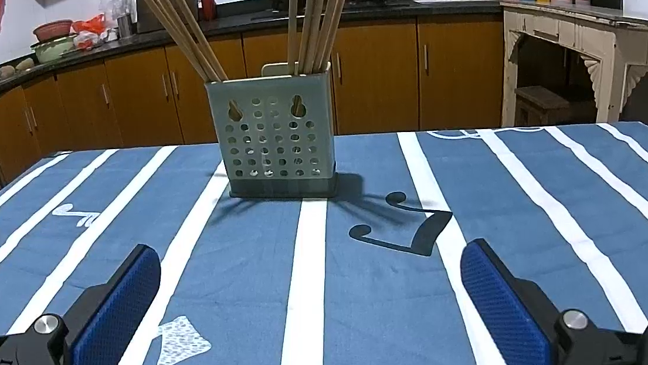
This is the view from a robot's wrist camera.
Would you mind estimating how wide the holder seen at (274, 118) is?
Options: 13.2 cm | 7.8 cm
13.2 cm
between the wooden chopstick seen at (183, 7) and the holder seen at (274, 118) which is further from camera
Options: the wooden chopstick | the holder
the holder
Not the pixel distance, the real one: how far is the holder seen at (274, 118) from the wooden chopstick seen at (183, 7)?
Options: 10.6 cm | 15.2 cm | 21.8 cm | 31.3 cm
15.2 cm
